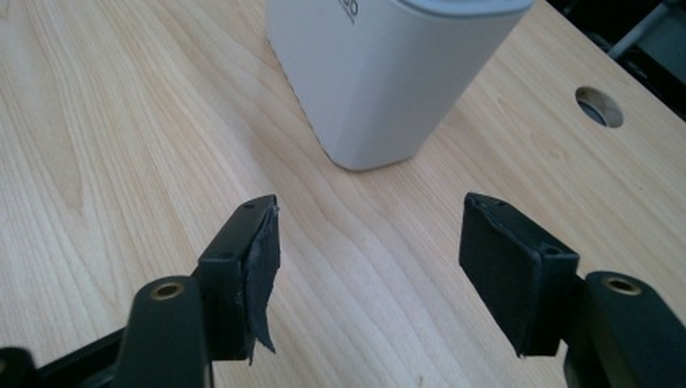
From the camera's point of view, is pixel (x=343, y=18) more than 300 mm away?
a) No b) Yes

a

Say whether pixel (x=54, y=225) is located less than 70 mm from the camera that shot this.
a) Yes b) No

b

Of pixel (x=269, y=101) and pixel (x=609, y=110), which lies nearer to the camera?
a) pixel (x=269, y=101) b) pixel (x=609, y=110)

a

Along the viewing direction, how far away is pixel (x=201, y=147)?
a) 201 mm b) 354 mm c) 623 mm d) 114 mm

a

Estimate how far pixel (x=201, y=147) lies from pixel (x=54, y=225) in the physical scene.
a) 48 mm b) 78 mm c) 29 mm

b

